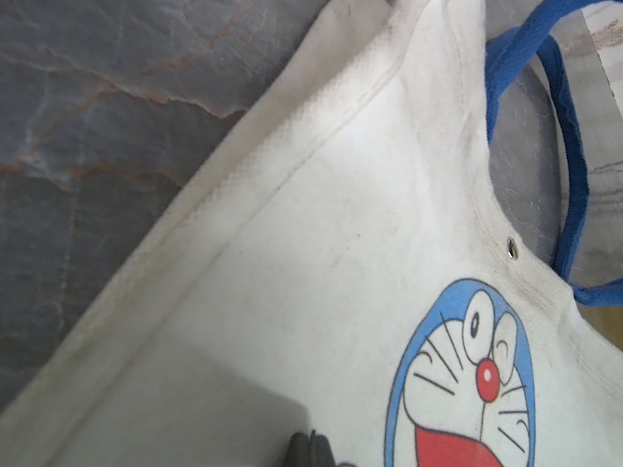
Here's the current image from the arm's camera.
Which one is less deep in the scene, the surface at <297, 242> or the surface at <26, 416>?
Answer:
surface at <26, 416>
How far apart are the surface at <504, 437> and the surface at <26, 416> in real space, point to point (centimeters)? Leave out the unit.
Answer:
17.7
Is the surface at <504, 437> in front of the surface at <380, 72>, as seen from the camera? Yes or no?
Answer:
No.
